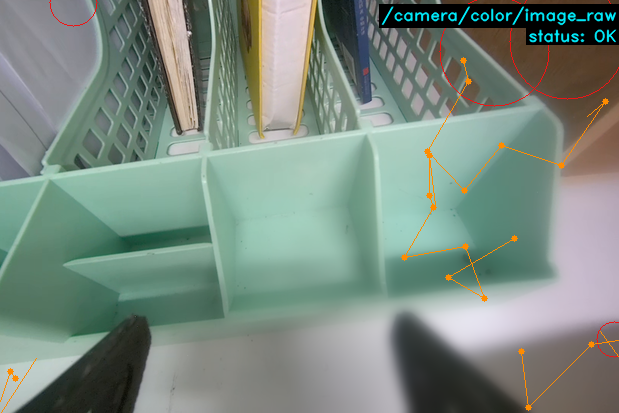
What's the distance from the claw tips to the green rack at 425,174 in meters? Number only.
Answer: 0.122
